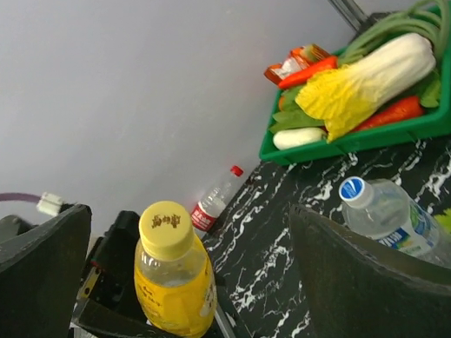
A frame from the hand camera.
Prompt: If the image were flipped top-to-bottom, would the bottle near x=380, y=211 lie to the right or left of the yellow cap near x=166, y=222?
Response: Right.

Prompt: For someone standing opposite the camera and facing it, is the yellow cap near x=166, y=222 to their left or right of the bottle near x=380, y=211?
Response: Right.

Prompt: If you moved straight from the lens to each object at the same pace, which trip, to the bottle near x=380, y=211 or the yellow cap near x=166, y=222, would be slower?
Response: The bottle.

